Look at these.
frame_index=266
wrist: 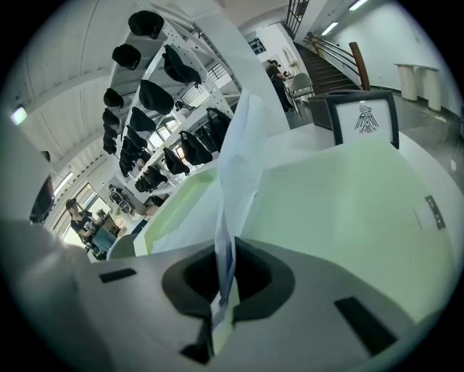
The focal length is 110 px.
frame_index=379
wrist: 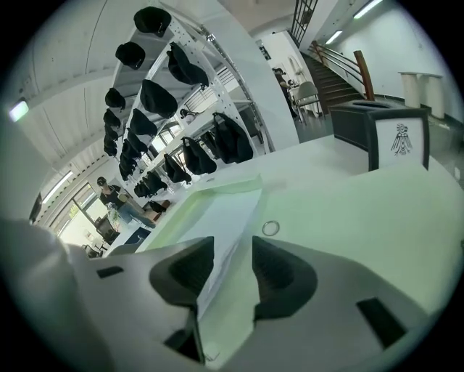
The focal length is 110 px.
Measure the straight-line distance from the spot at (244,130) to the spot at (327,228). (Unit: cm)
It's about 43.1 cm.
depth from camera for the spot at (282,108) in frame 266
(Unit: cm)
Looks like 70.1 cm.
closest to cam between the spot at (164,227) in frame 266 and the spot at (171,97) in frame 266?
Going with the spot at (164,227) in frame 266.
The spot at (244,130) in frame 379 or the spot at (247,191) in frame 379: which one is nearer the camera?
The nearer one is the spot at (247,191) in frame 379.
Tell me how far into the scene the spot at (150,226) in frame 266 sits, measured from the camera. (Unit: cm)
Somewhere near 24.5 cm.
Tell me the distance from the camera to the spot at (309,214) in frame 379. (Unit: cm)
14.5 cm or so.
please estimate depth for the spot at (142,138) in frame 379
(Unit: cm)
Looks like 121.5 cm.
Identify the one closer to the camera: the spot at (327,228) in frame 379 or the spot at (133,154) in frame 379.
The spot at (327,228) in frame 379, I think.
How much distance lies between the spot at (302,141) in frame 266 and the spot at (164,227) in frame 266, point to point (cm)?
The distance is about 45.9 cm.
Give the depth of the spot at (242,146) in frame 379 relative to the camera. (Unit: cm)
Somewhere near 45.3 cm.
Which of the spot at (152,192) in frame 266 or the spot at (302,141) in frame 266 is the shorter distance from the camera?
The spot at (302,141) in frame 266 sits closer.
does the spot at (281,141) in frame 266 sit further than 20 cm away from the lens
Yes.
